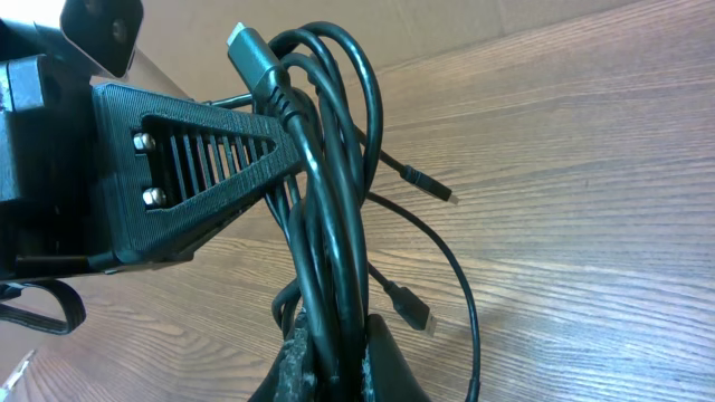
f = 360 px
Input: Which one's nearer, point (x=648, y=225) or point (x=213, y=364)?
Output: point (x=648, y=225)
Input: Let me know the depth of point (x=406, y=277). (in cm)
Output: I'd say 41.7 cm.
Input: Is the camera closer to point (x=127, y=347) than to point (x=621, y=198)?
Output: no
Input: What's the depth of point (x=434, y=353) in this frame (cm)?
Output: I'd estimate 35.6 cm.
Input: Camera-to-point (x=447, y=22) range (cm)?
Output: That's 57.6 cm.
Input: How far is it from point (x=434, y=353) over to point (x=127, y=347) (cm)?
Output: I get 54.0 cm.
